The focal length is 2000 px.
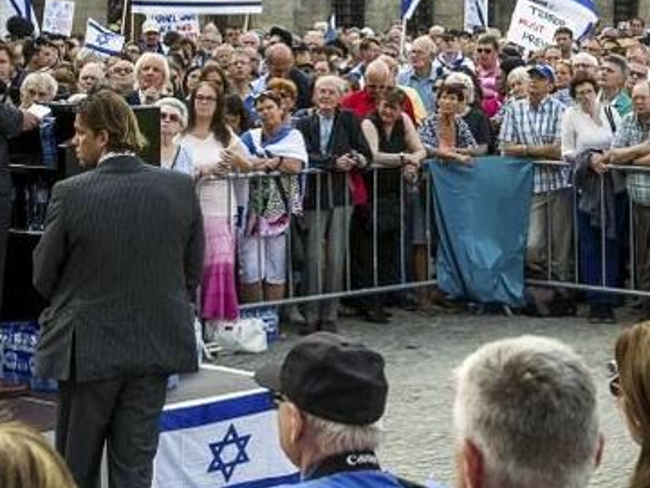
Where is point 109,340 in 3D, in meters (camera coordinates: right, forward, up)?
(-0.80, 7.67, -0.36)

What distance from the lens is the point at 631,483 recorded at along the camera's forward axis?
460cm

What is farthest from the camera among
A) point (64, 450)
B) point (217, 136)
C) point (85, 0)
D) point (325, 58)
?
point (85, 0)

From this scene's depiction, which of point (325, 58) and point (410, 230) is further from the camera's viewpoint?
point (325, 58)

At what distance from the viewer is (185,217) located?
785 centimetres

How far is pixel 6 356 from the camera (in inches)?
373

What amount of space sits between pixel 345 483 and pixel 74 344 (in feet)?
10.7

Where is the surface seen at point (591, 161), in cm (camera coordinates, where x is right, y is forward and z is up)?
(203, 1518, 63)

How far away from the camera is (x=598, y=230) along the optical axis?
15491 millimetres

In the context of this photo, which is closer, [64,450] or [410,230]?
[64,450]

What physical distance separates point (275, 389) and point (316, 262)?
1014 centimetres

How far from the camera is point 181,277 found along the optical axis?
25.9 feet

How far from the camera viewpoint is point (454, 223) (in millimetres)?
15839

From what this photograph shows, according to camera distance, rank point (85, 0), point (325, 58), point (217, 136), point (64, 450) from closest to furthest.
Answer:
point (64, 450) → point (217, 136) → point (325, 58) → point (85, 0)

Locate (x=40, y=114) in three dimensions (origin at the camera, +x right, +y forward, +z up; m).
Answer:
(-1.29, 9.28, 0.59)

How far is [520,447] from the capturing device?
391 centimetres

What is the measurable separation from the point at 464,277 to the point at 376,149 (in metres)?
1.35

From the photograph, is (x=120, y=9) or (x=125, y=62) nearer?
(x=125, y=62)

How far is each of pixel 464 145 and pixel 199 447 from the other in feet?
23.4

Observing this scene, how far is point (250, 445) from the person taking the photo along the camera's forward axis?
9.61 meters

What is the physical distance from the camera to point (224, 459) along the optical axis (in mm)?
9483

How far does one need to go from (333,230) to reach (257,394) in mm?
5780

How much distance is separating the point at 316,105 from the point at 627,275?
8.98 ft
